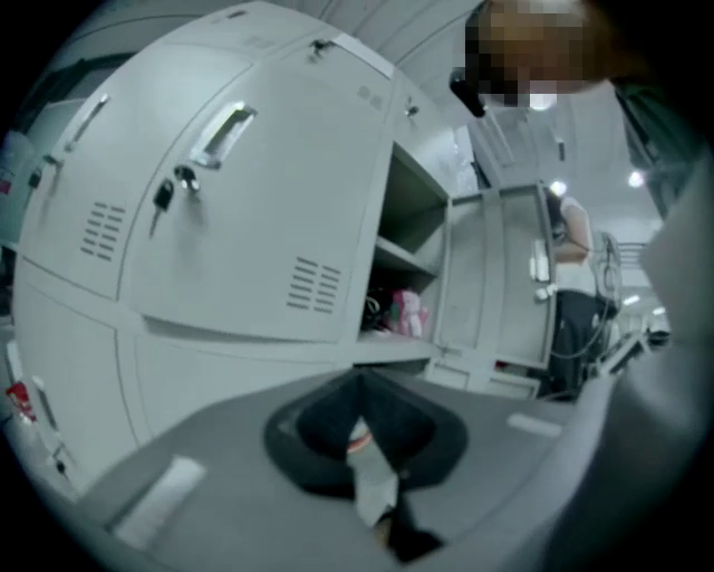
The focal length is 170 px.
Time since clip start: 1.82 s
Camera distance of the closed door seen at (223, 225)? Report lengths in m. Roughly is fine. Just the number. 0.15
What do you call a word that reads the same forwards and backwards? It's called a palindrome.
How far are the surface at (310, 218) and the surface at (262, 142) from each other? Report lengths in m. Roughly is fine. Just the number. 0.13
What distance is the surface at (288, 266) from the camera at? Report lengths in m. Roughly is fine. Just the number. 0.20
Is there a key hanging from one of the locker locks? Yes, there is.
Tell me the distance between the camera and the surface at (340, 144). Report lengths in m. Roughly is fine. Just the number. 0.22
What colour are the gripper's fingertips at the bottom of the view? The fingertips are black.
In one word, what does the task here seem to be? Storing
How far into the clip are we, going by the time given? We are 1.82 s into the clip.
